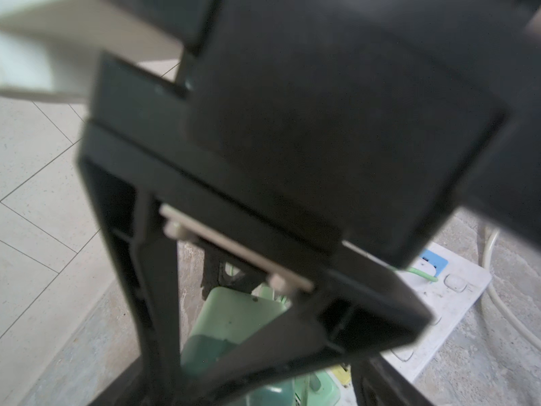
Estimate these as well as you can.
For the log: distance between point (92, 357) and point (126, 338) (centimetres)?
5.8 cm
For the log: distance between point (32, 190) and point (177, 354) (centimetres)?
42.7 cm
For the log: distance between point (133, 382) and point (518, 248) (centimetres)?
37.3 cm
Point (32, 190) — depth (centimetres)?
32.9 cm
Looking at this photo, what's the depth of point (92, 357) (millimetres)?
318 mm
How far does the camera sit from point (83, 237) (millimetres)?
388 mm
